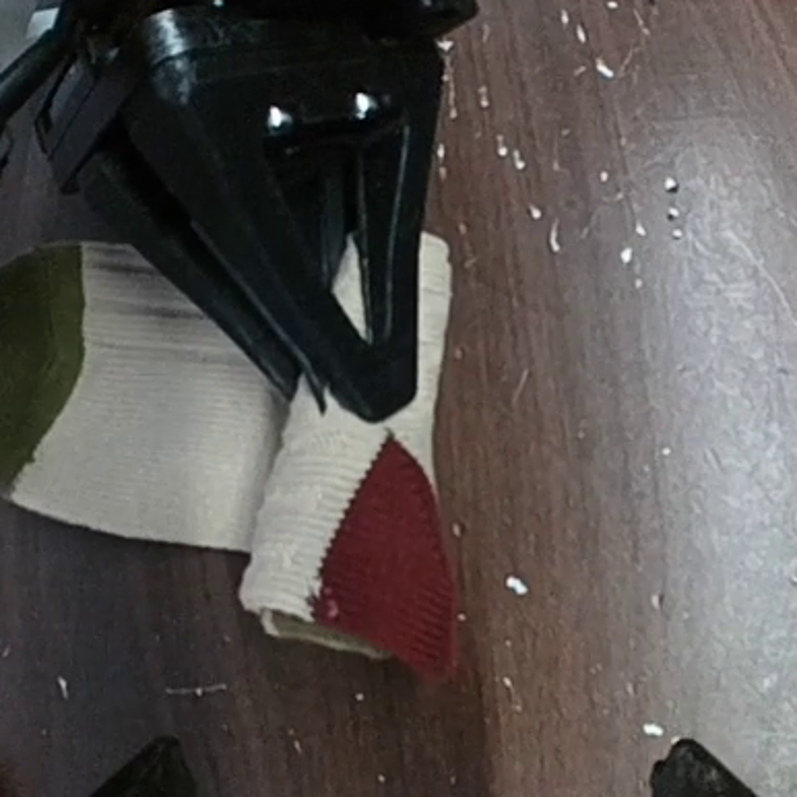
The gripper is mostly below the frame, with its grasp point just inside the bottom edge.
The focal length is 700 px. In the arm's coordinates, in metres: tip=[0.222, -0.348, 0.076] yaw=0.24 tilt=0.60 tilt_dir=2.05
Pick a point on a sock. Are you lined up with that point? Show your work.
Sock: pixel (93, 393)
Spot straight below the gripper: (469, 686)
Offset right in the picture ≈ -0.100 m
Offset up in the picture ≈ 0.073 m
Picture right, in the arm's axes = (cos(yaw), sin(yaw)) = (cos(0.24), sin(0.24)) = (0.971, 0.238)
Picture up, in the arm's axes = (-sin(yaw), cos(yaw)) = (-0.238, 0.971)
Move = offset right * picture right + offset up * picture up = -0.100 * (0.971, 0.238) + 0.073 * (-0.238, 0.971) = (-0.114, 0.047) m
Target = tip + move = (0.222, -0.348) + (-0.114, 0.047) = (0.108, -0.301) m
Distance to move = sqrt((-0.114)^2 + 0.047^2) = 0.123 m
Lined up (within 0.02 m)? 0.123 >= 0.02, so no
